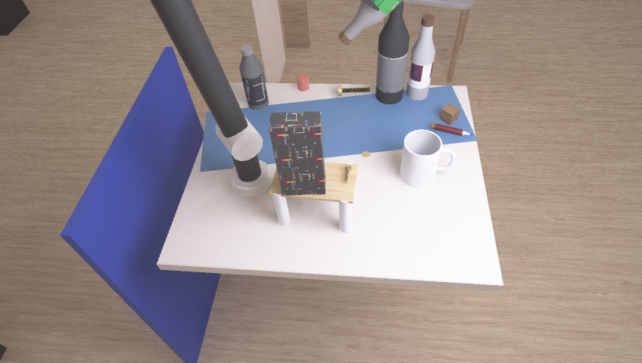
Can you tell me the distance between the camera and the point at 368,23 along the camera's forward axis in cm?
91.5

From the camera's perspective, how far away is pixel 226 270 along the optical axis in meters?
0.902

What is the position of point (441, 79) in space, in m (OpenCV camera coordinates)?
(0.682, -0.575, 2.428)

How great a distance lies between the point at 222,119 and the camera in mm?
836

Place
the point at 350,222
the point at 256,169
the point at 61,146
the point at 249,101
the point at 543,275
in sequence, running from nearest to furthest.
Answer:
the point at 350,222, the point at 256,169, the point at 249,101, the point at 543,275, the point at 61,146

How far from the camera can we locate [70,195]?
6.674 ft

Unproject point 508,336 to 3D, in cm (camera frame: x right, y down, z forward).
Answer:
(65.8, 54.6, 150.9)

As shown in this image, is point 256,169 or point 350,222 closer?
point 350,222

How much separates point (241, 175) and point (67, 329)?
1.152 meters

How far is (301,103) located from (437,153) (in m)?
0.449

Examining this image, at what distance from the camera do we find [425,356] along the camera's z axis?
148.3 centimetres

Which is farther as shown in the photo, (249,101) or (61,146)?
(61,146)

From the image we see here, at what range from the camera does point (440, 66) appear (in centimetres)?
250.3

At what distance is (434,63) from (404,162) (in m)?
1.753

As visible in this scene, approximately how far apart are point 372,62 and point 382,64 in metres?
1.531

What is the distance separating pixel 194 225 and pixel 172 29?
452 millimetres

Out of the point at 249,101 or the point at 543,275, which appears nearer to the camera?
the point at 249,101

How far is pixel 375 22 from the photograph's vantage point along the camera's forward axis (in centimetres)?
90.9

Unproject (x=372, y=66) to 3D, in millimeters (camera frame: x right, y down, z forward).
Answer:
(306, -677, 2539)

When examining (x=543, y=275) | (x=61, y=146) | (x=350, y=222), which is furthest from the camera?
(x=61, y=146)

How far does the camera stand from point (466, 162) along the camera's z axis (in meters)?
1.042

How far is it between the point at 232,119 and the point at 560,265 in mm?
1452

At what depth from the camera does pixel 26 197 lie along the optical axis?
2040mm
